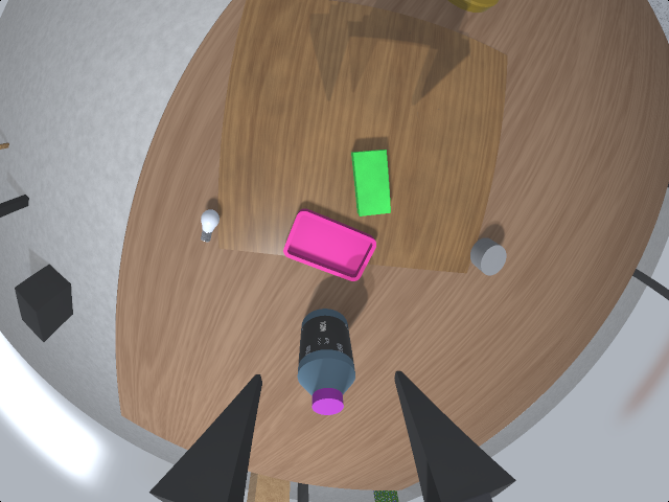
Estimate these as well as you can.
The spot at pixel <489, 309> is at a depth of 0.34 meters.
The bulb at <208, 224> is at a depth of 0.25 meters.
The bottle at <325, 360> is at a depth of 0.24 meters.
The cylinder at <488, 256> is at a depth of 0.27 meters.
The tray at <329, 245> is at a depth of 0.28 meters.
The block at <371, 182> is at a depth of 0.24 meters.
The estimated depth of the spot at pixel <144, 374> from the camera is 0.37 meters.
